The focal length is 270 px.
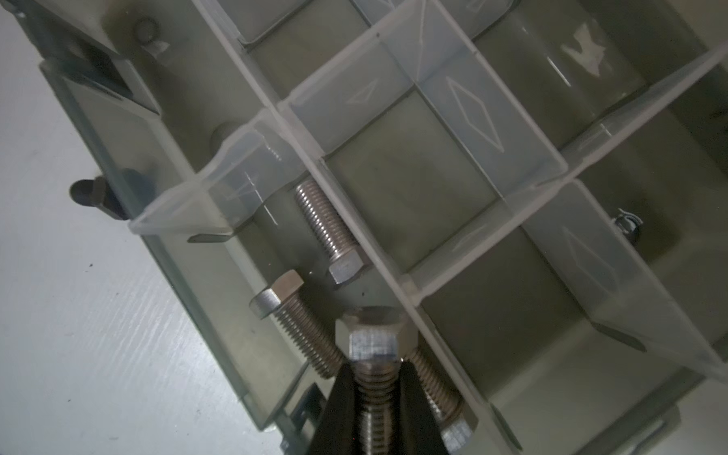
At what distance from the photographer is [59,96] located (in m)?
0.112

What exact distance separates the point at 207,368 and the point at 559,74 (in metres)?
0.234

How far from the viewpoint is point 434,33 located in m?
0.099

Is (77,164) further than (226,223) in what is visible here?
Yes

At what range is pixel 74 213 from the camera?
6.47 inches

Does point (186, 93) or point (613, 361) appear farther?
point (186, 93)

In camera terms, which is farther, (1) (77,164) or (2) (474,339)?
(1) (77,164)

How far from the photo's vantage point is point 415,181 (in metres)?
0.141

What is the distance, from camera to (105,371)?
6.21 inches

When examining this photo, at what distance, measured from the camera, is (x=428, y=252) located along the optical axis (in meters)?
0.139

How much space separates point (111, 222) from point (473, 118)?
0.653ft

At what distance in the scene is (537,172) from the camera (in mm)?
96

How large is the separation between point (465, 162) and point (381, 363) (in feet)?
0.335

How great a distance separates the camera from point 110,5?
0.536ft

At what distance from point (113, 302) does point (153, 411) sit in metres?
0.059

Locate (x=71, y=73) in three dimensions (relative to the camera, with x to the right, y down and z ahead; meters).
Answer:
(-0.120, -0.060, 0.118)

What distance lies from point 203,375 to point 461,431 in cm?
13.1

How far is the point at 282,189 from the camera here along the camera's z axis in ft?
0.477

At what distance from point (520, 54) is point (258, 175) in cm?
14.2

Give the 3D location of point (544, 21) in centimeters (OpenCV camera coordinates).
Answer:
(9.1, -9.8, 13.1)

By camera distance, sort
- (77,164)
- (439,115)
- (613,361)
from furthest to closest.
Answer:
(77,164)
(439,115)
(613,361)

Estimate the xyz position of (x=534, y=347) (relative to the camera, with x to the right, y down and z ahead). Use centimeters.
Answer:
(8.4, 5.5, 13.1)

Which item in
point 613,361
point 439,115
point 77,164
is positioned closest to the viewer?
point 613,361
